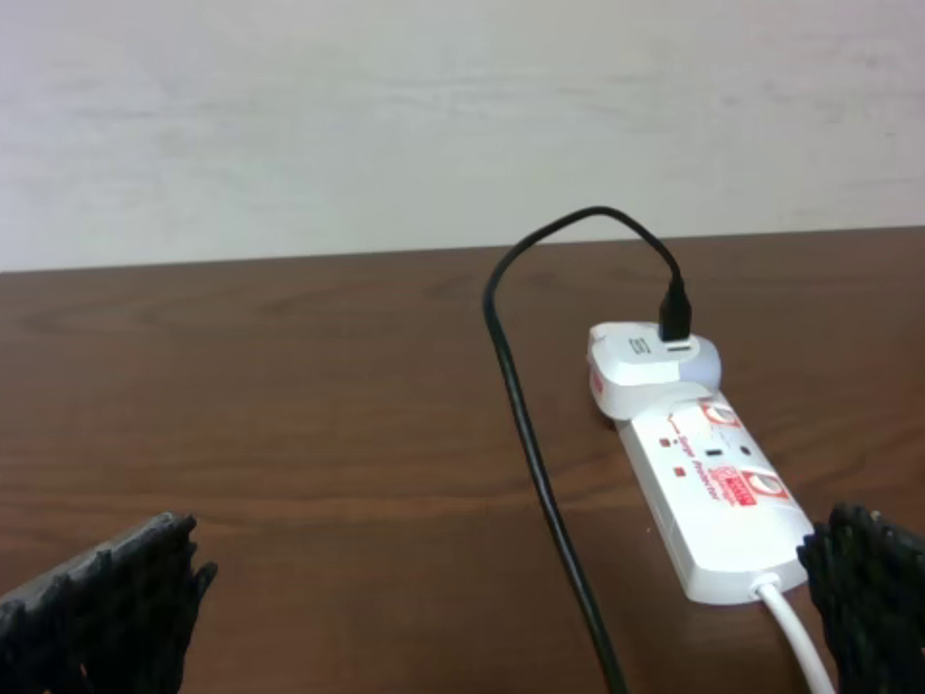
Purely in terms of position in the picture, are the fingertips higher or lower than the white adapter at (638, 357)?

Lower.

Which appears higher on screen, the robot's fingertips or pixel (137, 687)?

The robot's fingertips.

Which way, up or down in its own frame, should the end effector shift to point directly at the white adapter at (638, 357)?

Down.

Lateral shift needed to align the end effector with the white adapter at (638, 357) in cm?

Right by 8.0 cm.

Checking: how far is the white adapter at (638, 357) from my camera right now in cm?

34.3 cm.

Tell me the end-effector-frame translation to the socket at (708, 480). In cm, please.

Right by 10.5 cm, down by 11.4 cm, forward by 17.6 cm.

